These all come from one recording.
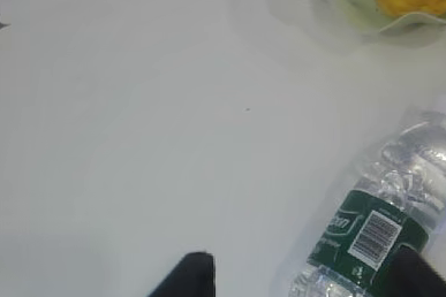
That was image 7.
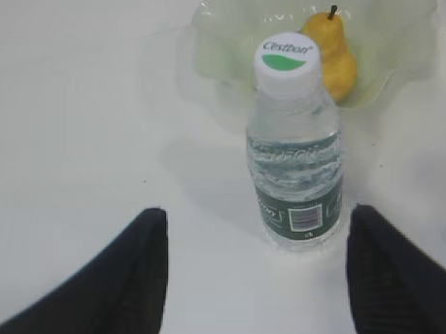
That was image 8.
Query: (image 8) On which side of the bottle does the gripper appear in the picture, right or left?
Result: left
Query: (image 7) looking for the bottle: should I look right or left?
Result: right
